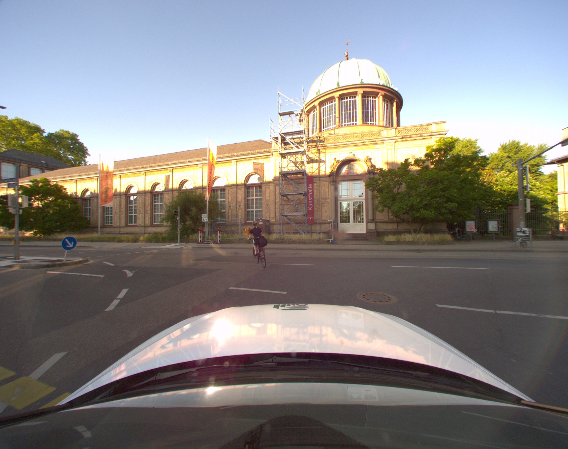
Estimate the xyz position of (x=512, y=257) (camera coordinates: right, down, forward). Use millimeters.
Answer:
(10407, 1583, 9832)

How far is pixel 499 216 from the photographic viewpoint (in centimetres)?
1982

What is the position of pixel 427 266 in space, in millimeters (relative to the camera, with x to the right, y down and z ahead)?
(5031, 1546, 7653)

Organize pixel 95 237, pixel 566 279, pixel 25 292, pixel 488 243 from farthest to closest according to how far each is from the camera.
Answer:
1. pixel 95 237
2. pixel 488 243
3. pixel 566 279
4. pixel 25 292

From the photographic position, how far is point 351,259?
32.7 feet

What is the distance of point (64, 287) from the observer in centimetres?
548

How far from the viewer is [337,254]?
12.2 meters

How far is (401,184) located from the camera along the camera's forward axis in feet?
56.4

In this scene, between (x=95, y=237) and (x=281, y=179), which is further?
(x=95, y=237)

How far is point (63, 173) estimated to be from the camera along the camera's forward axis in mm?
39983

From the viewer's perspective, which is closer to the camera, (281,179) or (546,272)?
(546,272)

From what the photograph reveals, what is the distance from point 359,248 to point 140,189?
3093 cm

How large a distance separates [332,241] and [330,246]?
5.20 feet

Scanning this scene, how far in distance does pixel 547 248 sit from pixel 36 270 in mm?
25488

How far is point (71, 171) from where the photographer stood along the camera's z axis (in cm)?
4118

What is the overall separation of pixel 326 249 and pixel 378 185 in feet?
21.9

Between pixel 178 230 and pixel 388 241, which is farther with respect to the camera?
pixel 178 230

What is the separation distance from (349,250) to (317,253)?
9.86ft

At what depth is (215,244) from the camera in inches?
748

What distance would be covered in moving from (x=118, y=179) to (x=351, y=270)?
3729cm

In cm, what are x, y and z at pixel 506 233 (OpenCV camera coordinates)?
(2141, 98, 2083)

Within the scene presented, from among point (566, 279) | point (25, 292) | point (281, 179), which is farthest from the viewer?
point (281, 179)

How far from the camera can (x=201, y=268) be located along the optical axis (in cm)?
796
